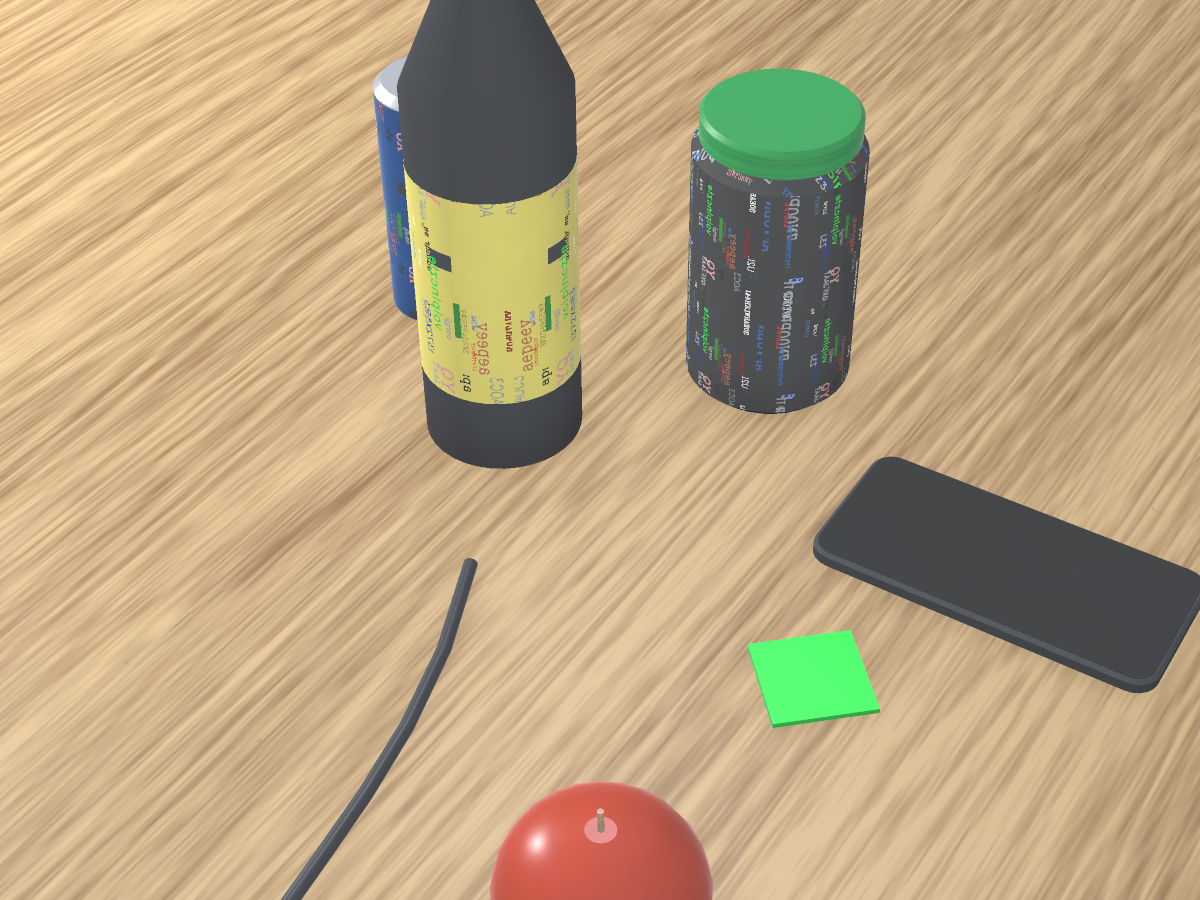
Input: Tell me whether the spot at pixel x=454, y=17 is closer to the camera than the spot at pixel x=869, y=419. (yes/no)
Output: yes
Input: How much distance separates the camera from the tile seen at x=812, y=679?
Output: approx. 814 mm
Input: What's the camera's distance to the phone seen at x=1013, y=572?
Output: approx. 852 mm
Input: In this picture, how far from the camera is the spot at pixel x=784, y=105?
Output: approx. 876 mm
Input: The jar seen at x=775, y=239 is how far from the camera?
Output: approx. 872 mm
